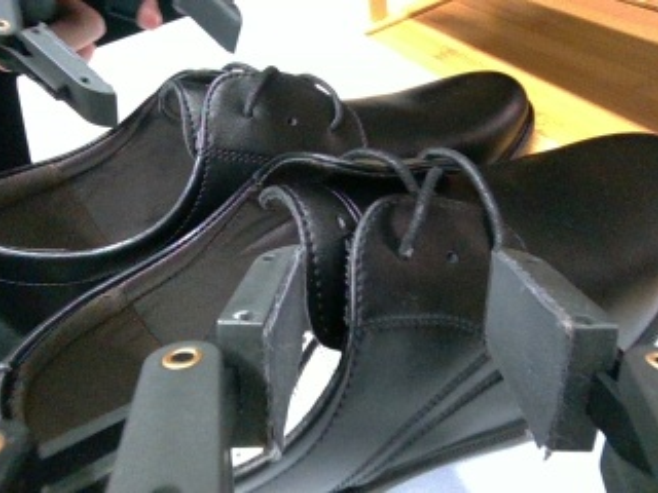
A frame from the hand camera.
<question>What's the distance from my viewpoint to the point at [591, 208]? Round it.</question>
<answer>Roughly 17 cm from the viewpoint.</answer>
<question>How far away from the viewer does the point at [126, 243] sit? Round it.</question>
<answer>16 cm from the camera.</answer>
<question>Distance between the point at [348, 344] and the point at [126, 243] please
Round it.</question>
<answer>The distance is about 10 cm.</answer>
